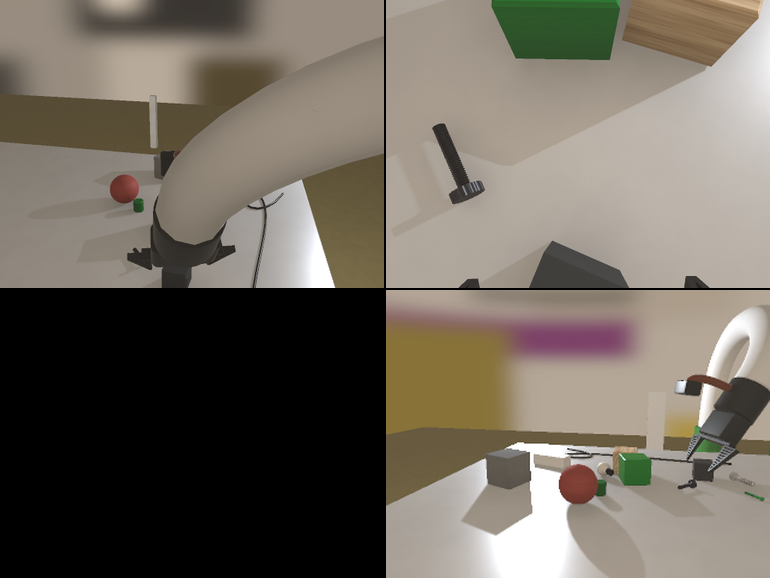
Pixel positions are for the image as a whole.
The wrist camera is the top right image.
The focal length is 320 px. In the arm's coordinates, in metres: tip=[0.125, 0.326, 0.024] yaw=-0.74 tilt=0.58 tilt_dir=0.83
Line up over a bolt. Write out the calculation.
Bolt: at (456, 168)
Spot straight below the gripper: (581, 269)
Offset right in the picture: about -0.054 m
Offset up in the picture: about 0.044 m
Picture right, in the arm's axes = (cos(yaw), sin(yaw)) = (cos(-0.74), sin(-0.74)) = (0.738, -0.674)
Picture up, in the arm's axes = (-sin(yaw), cos(yaw)) = (0.674, 0.738)
Move = offset right * picture right + offset up * picture up = -0.054 * (0.738, -0.674) + 0.044 * (0.674, 0.738) = (-0.010, 0.069) m
New position = tip + move = (0.125, 0.326) + (-0.010, 0.069) = (0.115, 0.395) m
Length of the move = sqrt((-0.010)^2 + 0.069^2) = 0.070 m
Already lined up (within 0.02 m)? 0.070 >= 0.02, so no
